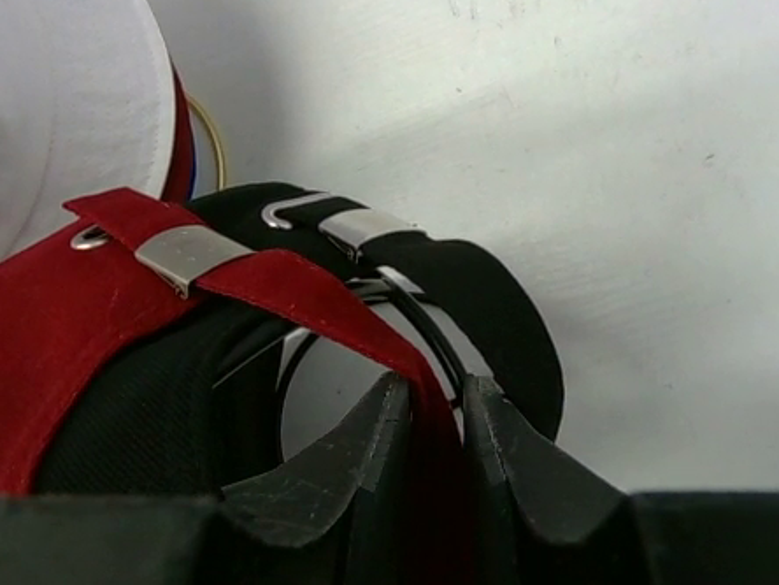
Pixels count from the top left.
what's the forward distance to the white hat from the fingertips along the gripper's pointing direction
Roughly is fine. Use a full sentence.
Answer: Along the tool axis, the white hat sits beyond the tool tip by 139 mm.
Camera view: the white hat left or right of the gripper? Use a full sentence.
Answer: To grasp the white hat, the jaws have to slide left.
